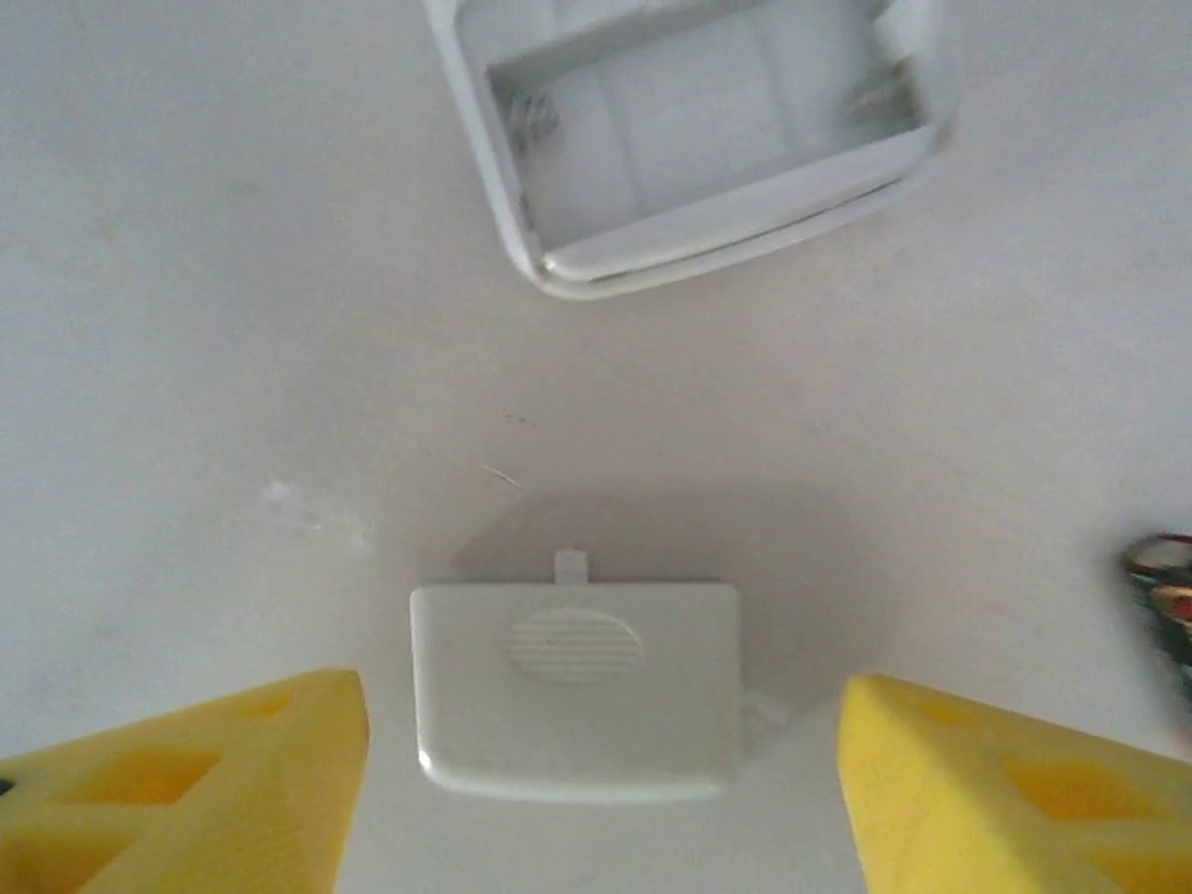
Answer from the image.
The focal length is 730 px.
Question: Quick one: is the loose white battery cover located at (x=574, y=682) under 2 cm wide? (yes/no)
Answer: no

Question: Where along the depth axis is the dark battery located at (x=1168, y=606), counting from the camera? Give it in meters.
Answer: 0.096

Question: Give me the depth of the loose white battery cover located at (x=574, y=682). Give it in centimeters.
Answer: 10.7

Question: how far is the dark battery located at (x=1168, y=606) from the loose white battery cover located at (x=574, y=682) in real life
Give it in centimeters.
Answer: 8.1

